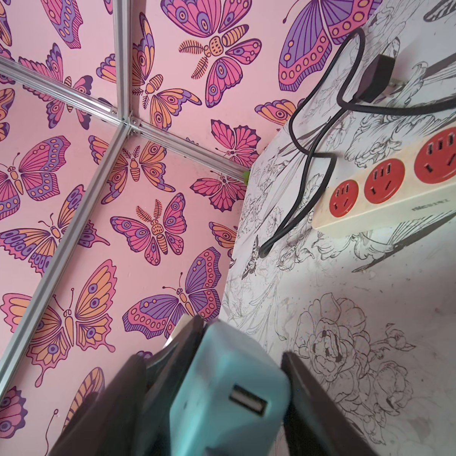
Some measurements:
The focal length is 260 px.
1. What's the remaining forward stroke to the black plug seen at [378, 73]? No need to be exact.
I'd say 23 cm.
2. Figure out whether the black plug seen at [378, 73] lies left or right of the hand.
Should be right.
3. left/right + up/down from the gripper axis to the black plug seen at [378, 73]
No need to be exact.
Shift 17 cm to the right and 10 cm up.
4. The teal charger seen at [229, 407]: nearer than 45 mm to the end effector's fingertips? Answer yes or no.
Yes
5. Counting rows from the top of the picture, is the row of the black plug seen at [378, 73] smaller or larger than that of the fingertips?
The row number is smaller for the black plug seen at [378, 73].
